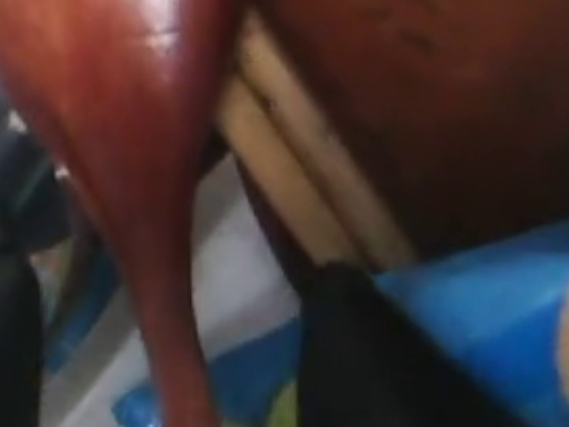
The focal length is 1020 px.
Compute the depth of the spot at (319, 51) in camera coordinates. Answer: 4.7 in.
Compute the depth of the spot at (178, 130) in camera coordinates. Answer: 4.3 in.
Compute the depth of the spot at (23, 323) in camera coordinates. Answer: 4.1 in.
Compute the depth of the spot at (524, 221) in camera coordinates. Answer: 4.7 in.
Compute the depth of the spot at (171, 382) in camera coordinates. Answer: 4.4 in.
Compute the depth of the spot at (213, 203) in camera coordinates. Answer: 7.1 in.
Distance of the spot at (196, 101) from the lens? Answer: 4.3 in.
